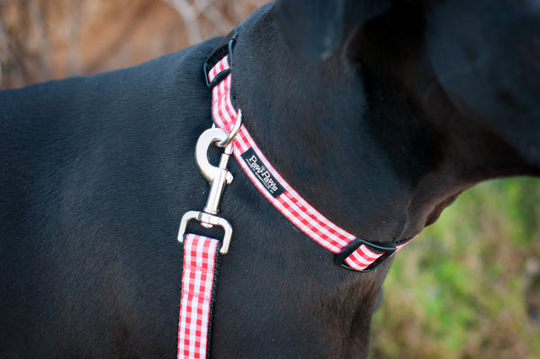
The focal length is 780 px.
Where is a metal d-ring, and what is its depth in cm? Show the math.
Location: (232, 130)
Opposite edges: (223, 146), (241, 110)
Apparent size = √((241 − 223)² + (146 − 110)²) = 40 px
Actual size ≈ 2.6 cm
Distance = focal length × actual size ÷ apparent size = 780 × 2.6 ÷ 40 = 50.7 cm
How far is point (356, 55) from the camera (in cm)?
48.1
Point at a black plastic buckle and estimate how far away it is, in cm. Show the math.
Location: (369, 245)
Opposite edges: (334, 257), (397, 248)
Apparent size = √((397 − 334)² + (257 − 248)²) = 64 px
Actual size ≈ 4.2 cm
Distance = focal length × actual size ÷ apparent size = 780 × 4.2 ÷ 64 = 51.2 cm
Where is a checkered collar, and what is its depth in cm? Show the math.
Location: (274, 181)
Opposite edges: (204, 64), (361, 271)
Apparent size = √((361 − 204)² + (271 − 64)²) = 260 px
Actual size ≈ 17.2 cm
Distance = focal length × actual size ÷ apparent size = 780 × 17.2 ÷ 260 = 51.6 cm
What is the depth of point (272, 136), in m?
0.515
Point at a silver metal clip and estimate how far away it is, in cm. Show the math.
Location: (214, 181)
Opposite edges: (220, 251), (239, 112)
Apparent size = √((239 − 220)² + (251 − 112)²) = 140 px
Actual size ≈ 9.1 cm
Distance = focal length × actual size ÷ apparent size = 780 × 9.1 ÷ 140 = 50.7 cm
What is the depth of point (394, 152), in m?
0.495
